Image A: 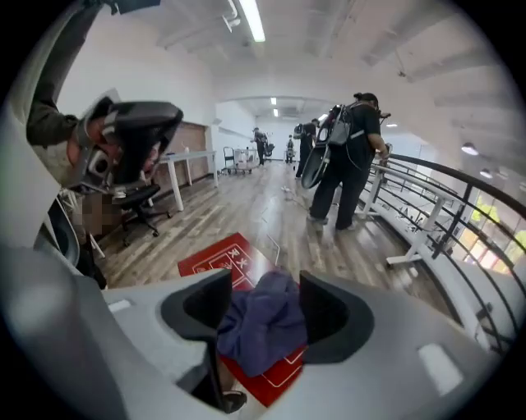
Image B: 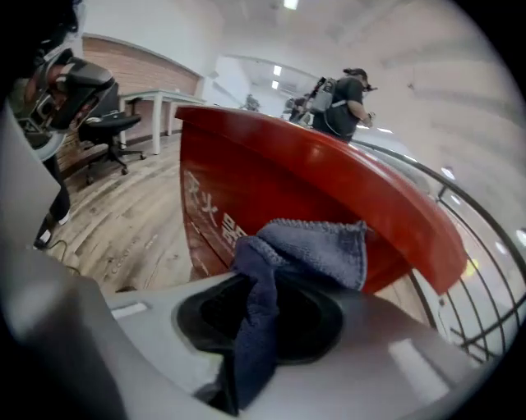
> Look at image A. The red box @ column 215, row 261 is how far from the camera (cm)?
28 centimeters
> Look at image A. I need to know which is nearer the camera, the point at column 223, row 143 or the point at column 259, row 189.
the point at column 259, row 189
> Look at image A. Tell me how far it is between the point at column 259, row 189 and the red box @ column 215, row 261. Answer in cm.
225 centimeters
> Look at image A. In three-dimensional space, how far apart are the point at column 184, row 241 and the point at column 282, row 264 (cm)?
92 centimeters
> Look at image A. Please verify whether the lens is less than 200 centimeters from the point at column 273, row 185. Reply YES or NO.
NO
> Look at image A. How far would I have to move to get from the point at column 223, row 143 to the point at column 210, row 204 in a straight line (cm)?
296 centimeters
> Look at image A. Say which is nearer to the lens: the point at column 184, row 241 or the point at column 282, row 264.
the point at column 282, row 264
